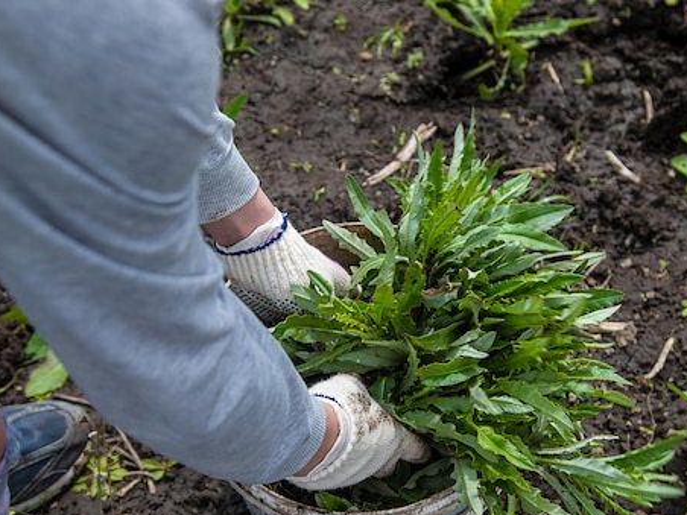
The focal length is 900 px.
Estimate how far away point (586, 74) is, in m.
2.654
